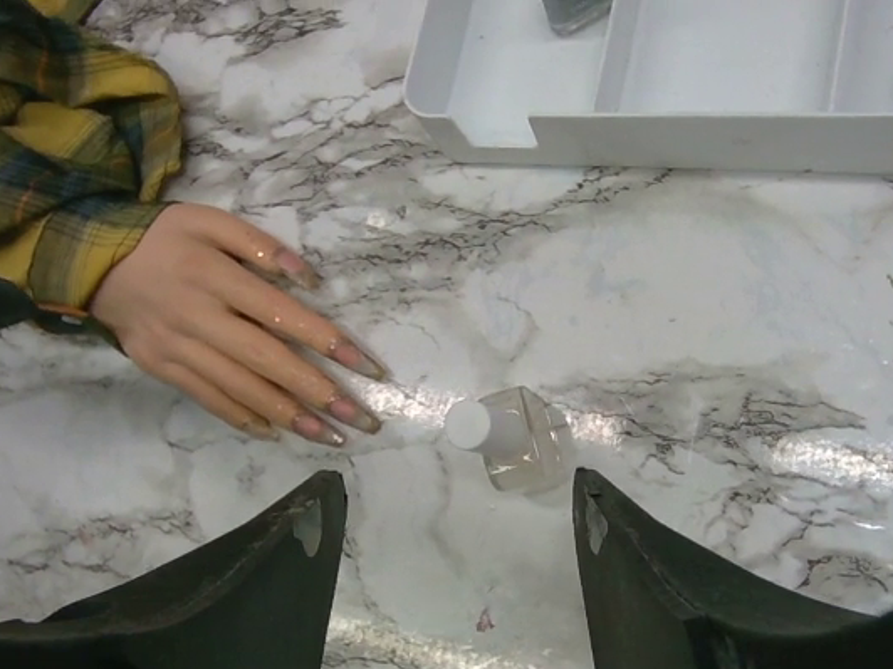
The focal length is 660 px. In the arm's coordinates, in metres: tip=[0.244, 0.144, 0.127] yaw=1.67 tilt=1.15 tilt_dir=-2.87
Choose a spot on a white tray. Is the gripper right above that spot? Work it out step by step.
White tray: at (741, 82)
Where the gripper would land: (570, 519)
Offset right in the image ≈ 0.079 m
Offset up in the image ≈ 0.166 m
Image right, in the arm's axes = (cos(yaw), sin(yaw)) = (cos(1.67), sin(1.67)) = (-0.099, 0.995)
Image up, in the arm's axes = (-sin(yaw), cos(yaw)) = (-0.995, -0.099)
Move = offset right × image right + offset up × image up = 0.079 × (-0.099, 0.995) + 0.166 × (-0.995, -0.099) = (-0.173, 0.062) m
Target = tip + move = (0.244, 0.144) + (-0.173, 0.062) = (0.071, 0.206) m
Distance to move = √((-0.173)² + 0.062²) = 0.184 m
Lined up (within 0.02 m)? 0.184 ≥ 0.02, so no
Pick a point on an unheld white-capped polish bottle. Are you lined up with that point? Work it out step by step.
Unheld white-capped polish bottle: at (509, 426)
Where the gripper would land: (570, 519)
Offset right in the image ≈ -0.006 m
Offset up in the image ≈ 0.027 m
Image right, in the arm's axes = (cos(yaw), sin(yaw)) = (cos(1.67), sin(1.67)) = (-0.099, 0.995)
Image up, in the arm's axes = (-sin(yaw), cos(yaw)) = (-0.995, -0.099)
Move = offset right × image right + offset up × image up = -0.006 × (-0.099, 0.995) + 0.027 × (-0.995, -0.099) = (-0.026, -0.009) m
Target = tip + move = (0.244, 0.144) + (-0.026, -0.009) = (0.218, 0.135) m
Distance to move = √((-0.026)² + (-0.009)²) = 0.028 m
Lined up (within 0.02 m)? 0.028 ≥ 0.02, so no
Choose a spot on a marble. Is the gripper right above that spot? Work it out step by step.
Marble: at (774, 354)
Where the gripper would land: (570, 519)
Offset right in the image ≈ 0.078 m
Offset up in the image ≈ 0.056 m
Image right, in the arm's axes = (cos(yaw), sin(yaw)) = (cos(1.67), sin(1.67)) = (-0.099, 0.995)
Image up, in the arm's axes = (-sin(yaw), cos(yaw)) = (-0.995, -0.099)
Move = offset right × image right + offset up × image up = 0.078 × (-0.099, 0.995) + 0.056 × (-0.995, -0.099) = (-0.063, 0.072) m
Target = tip + move = (0.244, 0.144) + (-0.063, 0.072) = (0.181, 0.216) m
Distance to move = √((-0.063)² + 0.072²) = 0.096 m
Lined up (within 0.02 m)? 0.096 ≥ 0.02, so no
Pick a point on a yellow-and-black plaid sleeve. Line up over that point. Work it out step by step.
Yellow-and-black plaid sleeve: at (59, 121)
Where the gripper would land: (570, 519)
Offset right in the image ≈ -0.273 m
Offset up in the image ≈ 0.227 m
Image right, in the arm's axes = (cos(yaw), sin(yaw)) = (cos(1.67), sin(1.67)) = (-0.099, 0.995)
Image up, in the arm's axes = (-sin(yaw), cos(yaw)) = (-0.995, -0.099)
Move = offset right × image right + offset up × image up = -0.273 × (-0.099, 0.995) + 0.227 × (-0.995, -0.099) = (-0.199, -0.294) m
Target = tip + move = (0.244, 0.144) + (-0.199, -0.294) = (0.045, -0.150) m
Distance to move = √((-0.199)² + (-0.294)²) = 0.355 m
Already lined up (within 0.02 m)? 0.355 ≥ 0.02, so no
